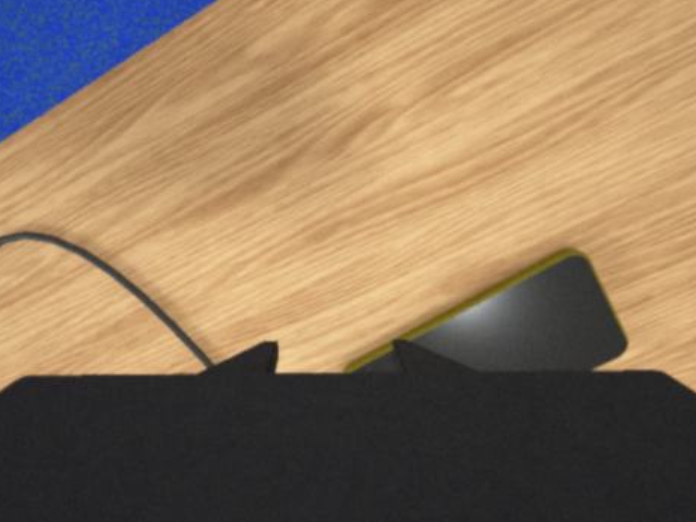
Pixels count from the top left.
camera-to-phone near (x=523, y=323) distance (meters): 0.194
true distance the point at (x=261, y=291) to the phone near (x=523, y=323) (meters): 0.143
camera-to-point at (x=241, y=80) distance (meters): 0.165
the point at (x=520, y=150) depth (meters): 0.176
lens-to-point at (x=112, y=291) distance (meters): 0.196
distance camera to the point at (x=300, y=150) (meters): 0.175
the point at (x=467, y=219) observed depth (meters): 0.186
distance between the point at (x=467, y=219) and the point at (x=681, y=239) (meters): 0.109
